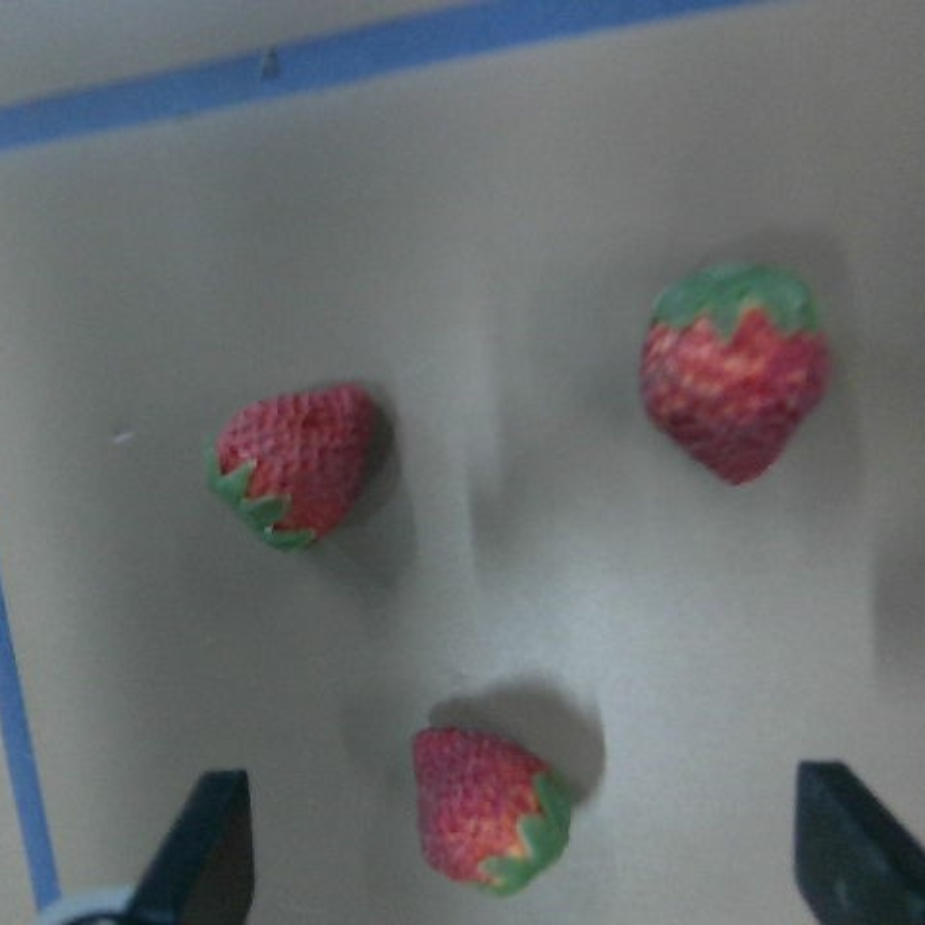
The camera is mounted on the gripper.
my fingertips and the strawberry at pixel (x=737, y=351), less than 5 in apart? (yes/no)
Yes
